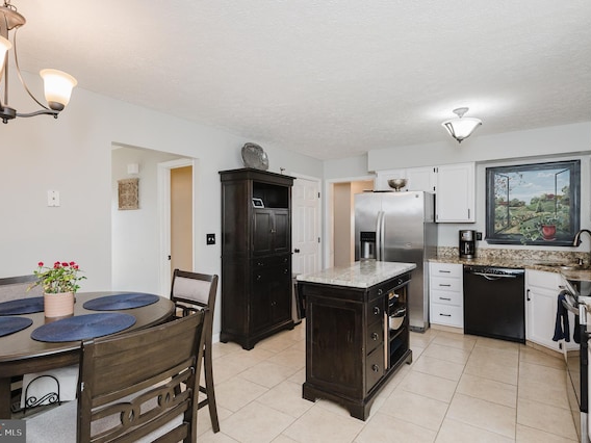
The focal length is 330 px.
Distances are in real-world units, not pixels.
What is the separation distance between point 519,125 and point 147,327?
4.14 metres

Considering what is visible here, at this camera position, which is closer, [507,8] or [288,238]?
[507,8]

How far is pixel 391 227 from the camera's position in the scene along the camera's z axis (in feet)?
14.0

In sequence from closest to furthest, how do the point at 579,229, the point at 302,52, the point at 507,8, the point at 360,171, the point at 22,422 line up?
the point at 22,422 < the point at 507,8 < the point at 302,52 < the point at 579,229 < the point at 360,171

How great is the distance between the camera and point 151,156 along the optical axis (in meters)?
4.49

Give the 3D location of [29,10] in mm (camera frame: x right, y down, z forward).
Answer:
(-1363, -1079, 1673)

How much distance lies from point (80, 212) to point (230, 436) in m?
2.02

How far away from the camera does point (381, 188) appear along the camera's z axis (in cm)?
491

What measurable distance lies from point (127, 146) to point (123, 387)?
97.8 inches

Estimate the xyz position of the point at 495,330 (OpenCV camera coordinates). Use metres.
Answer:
(2.23, 1.21, 3.77)

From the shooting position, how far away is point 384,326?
8.44 feet

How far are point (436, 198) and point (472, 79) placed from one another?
85.6 inches

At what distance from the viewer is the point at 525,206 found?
419 cm

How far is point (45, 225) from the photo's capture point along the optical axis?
2437 mm

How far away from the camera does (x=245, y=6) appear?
1659 millimetres

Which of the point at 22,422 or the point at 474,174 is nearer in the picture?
the point at 22,422

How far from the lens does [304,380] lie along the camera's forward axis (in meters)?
2.84

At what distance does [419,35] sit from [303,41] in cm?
67

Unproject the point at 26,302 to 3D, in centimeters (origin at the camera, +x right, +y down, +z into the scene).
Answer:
(-156, 47, 190)

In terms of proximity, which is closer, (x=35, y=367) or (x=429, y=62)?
(x=35, y=367)

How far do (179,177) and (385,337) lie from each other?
3518 mm

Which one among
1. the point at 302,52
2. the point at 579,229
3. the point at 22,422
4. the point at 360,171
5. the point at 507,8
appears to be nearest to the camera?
the point at 22,422

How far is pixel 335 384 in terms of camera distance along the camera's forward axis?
2.38 meters
